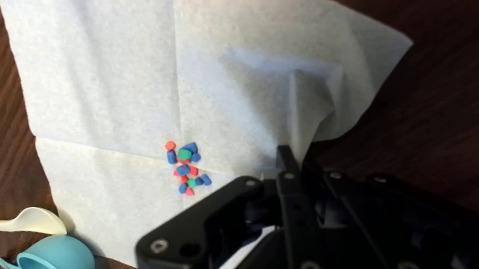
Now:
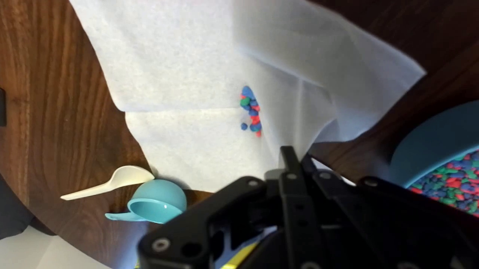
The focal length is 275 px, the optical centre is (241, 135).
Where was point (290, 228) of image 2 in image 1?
on the gripper
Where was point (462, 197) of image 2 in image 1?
out of view
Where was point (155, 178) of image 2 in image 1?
[67, 233]
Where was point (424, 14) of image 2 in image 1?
[408, 147]
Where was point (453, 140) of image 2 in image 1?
out of view
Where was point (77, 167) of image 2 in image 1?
out of view
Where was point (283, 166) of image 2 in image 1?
on the gripper
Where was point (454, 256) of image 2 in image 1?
on the gripper
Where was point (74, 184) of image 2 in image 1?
out of view
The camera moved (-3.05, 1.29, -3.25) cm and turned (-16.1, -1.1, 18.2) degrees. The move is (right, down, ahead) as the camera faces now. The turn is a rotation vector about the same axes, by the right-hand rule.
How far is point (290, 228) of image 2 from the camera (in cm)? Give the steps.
Match in image 1: it moves with the camera, so can't triangulate
Estimated depth: about 8.6 cm
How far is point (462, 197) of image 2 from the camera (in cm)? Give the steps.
Match in image 1: out of view, so can't triangulate
Estimated depth: about 24.4 cm
